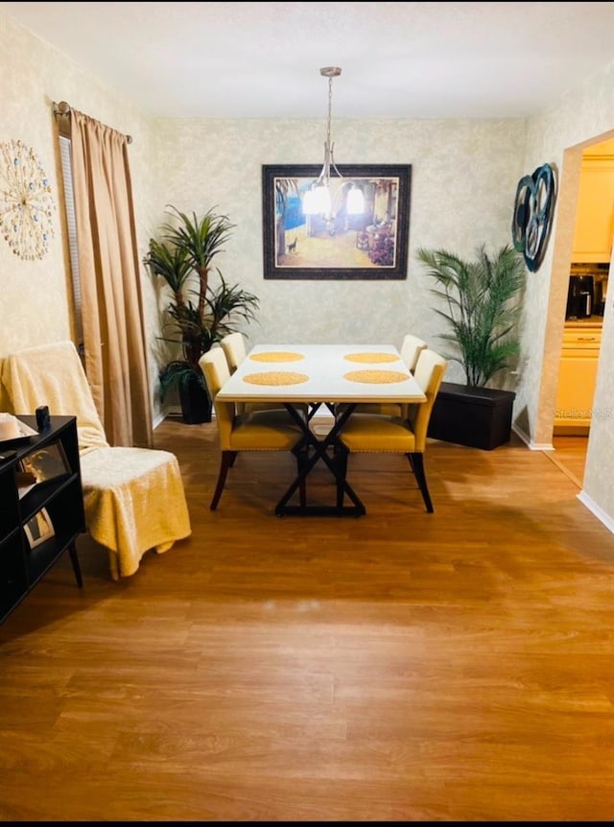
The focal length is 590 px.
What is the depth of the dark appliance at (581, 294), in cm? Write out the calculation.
Opposite edges: (582, 275), (578, 319)
Real span ≈ 34.4 cm
Span in the image = √((582 − 578)² + (319 − 275)²) = 44 px
Distance = focal length × real span ÷ span in the image = 590 × 34.4 ÷ 44 = 461.3 cm
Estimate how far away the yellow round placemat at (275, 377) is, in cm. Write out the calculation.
Opposite edges: (243, 379), (308, 378)
Real span ≈ 36.3 cm
Span in the image = √((308 − 243)² + (379 − 378)²) = 65 px
Distance = focal length × real span ÷ span in the image = 590 × 36.3 ÷ 65 = 329.5 cm
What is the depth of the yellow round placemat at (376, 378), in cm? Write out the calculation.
Opposite edges: (344, 376), (408, 376)
Real span ≈ 36.3 cm
Span in the image = 408 − 344 = 64 px
Distance = focal length × real span ÷ span in the image = 590 × 36.3 ÷ 64 = 334.6 cm
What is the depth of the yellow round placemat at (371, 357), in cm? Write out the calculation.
Opposite edges: (344, 358), (399, 358)
Real span ≈ 36.0 cm
Span in the image = 399 − 344 = 55 px
Distance = focal length × real span ÷ span in the image = 590 × 36.0 ÷ 55 = 386.2 cm
